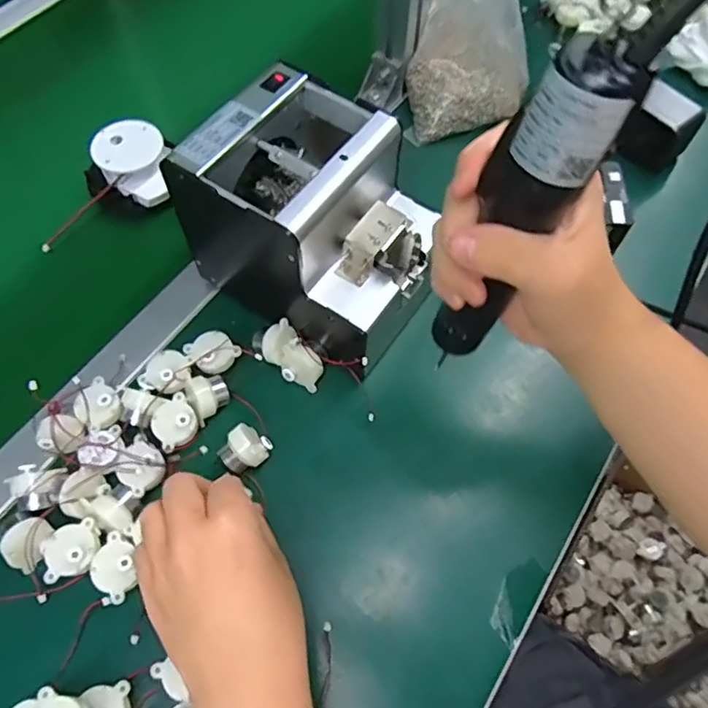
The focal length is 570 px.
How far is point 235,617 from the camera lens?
297 millimetres

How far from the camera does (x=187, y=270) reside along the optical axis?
50.9 cm

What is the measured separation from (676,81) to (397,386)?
0.483m

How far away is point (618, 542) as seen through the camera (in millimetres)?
914

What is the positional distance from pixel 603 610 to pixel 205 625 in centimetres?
77.2

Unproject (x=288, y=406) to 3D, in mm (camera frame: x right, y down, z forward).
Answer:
(-52, 42, 459)

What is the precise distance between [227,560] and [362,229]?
236 millimetres

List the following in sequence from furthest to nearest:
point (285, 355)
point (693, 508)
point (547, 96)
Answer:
1. point (285, 355)
2. point (693, 508)
3. point (547, 96)

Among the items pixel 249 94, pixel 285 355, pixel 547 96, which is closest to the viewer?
pixel 547 96

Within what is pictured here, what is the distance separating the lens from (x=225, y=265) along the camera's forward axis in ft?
1.599

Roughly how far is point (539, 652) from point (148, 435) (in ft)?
1.284

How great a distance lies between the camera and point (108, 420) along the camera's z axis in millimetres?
427

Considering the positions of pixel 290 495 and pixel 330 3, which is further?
pixel 330 3

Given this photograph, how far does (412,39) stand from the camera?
0.563 meters

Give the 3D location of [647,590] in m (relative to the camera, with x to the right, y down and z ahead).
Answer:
(0.450, 0.362, 0.876)

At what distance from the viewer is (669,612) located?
33.95 inches

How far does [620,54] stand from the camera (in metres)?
0.203

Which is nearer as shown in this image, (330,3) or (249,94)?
(249,94)

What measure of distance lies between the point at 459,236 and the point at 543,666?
41.4cm

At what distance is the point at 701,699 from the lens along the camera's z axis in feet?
2.657

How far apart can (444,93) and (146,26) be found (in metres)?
0.554

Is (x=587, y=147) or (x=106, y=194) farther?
(x=106, y=194)

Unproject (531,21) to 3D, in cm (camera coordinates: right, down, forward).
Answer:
(21.2, -39.7, 68.3)
